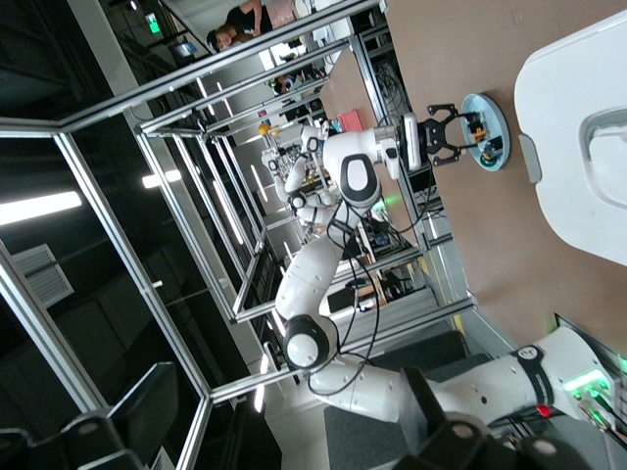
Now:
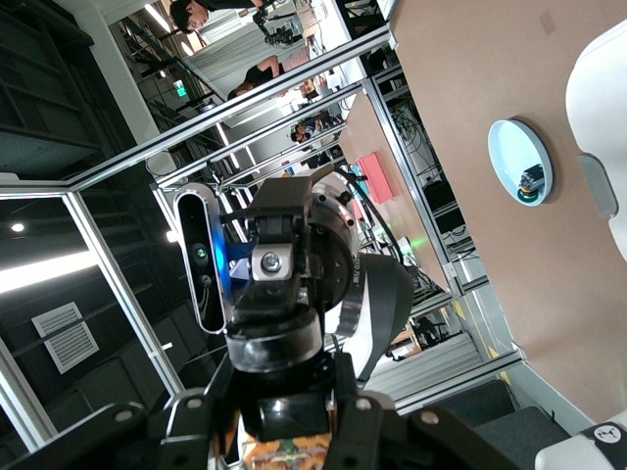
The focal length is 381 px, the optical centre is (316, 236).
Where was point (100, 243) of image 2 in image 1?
[92, 182]
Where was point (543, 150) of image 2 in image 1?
[504, 124]
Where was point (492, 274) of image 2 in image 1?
[455, 230]
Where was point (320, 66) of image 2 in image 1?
[310, 24]
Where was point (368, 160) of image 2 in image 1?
[350, 117]
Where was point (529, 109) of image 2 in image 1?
[496, 86]
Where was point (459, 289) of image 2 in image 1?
[426, 244]
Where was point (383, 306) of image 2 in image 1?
moved
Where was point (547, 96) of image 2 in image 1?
[511, 78]
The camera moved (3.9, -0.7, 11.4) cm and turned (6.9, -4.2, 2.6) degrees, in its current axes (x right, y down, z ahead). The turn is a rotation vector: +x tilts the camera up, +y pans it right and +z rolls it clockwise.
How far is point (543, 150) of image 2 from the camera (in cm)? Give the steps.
Same point in image 1: (504, 124)
Lens distortion: small
With the camera's turn undone = (504, 124) rotated by (-6.9, 4.2, -2.6) degrees = (529, 160)
Disparity in x = 529 − 543 = -14 px
Pixels from centre = 529 − 316 = 213 px
Depth = (focal length × move right − pixels from centre × move ahead) / disparity = (381 × 3.9 − 213 × 11.4) / (-14) = (1485.9 − 2428.2) / (-14) = -942.3 / (-14) = 67.3 cm
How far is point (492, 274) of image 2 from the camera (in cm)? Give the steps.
Same point in image 1: (455, 230)
Lens distortion: small
With the camera's turn undone = (455, 230) rotated by (-6.9, 4.2, -2.6) degrees = (489, 269)
Disparity in y = 269 − 274 = -5 px, too small to triangulate
Depth ≈ 123.3 cm
